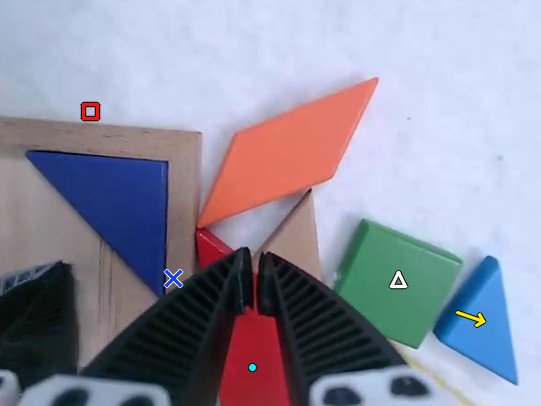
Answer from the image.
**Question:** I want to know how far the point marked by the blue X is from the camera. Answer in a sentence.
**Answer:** That's 147 mm.

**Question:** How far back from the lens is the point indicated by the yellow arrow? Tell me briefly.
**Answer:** Roughly 139 mm from the viewpoint.

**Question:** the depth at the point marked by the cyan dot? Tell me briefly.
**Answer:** 149 mm from the camera.

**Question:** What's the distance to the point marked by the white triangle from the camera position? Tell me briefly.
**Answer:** Roughly 137 mm from the viewpoint.

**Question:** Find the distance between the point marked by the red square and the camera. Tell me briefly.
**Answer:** Close to 144 mm.

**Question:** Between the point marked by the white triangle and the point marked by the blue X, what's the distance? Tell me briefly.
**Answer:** Somewhere around 78 mm.

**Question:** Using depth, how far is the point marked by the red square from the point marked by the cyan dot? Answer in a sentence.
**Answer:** It comes to 108 mm.

